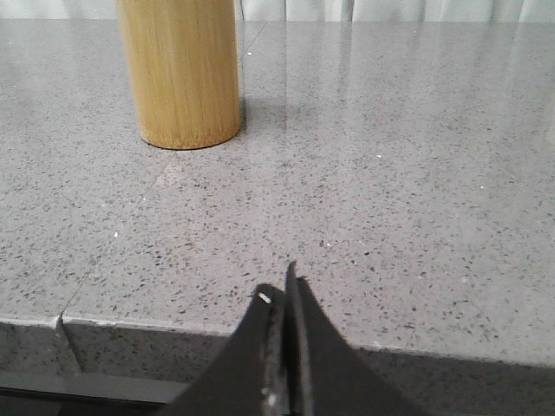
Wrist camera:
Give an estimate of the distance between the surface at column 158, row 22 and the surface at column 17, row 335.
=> Around 193mm.
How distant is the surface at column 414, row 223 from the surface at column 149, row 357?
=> Around 152mm.
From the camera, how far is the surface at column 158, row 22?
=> Around 269mm.
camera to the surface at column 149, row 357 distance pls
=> Around 189mm.
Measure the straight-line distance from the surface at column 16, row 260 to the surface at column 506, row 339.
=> Around 229mm.
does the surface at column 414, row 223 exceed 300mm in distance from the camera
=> No.
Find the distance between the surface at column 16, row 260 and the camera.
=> Around 218mm.
